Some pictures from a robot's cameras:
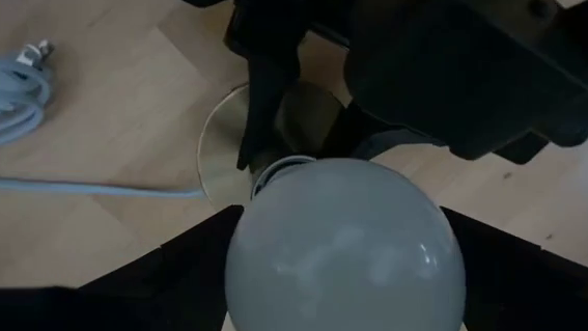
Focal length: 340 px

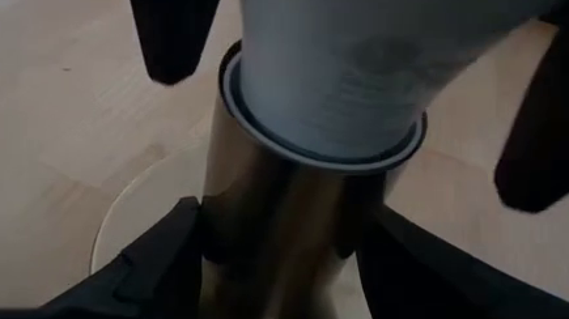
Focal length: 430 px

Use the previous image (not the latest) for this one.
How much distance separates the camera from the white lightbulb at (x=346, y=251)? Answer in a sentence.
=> The camera is 7.3 cm from the white lightbulb at (x=346, y=251).
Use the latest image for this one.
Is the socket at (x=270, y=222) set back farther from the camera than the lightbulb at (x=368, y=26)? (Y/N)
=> Y.
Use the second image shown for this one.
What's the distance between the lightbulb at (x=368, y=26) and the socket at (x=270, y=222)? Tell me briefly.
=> About 4.1 cm apart.
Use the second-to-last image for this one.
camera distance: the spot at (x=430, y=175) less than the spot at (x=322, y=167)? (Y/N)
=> N.
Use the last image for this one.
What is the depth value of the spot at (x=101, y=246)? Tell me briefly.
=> About 12.0 cm from the camera.
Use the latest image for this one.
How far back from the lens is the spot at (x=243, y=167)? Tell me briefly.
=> 7.2 cm, roughly.
